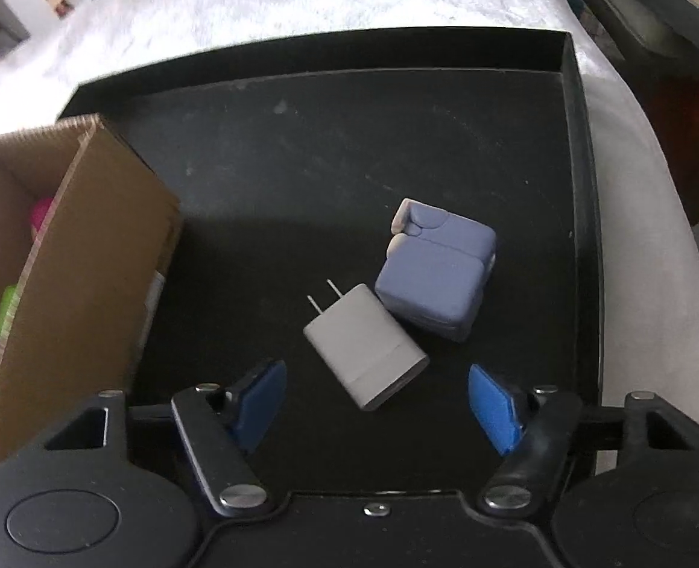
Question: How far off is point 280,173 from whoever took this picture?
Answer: 0.245 m

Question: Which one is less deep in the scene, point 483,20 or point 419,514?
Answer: point 419,514

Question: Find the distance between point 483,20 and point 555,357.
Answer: 0.231 m

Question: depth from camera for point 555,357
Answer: 0.173 m

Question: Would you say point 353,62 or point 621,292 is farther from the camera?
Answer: point 353,62

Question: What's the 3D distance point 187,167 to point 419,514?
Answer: 0.264 m

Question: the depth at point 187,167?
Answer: 0.269 m

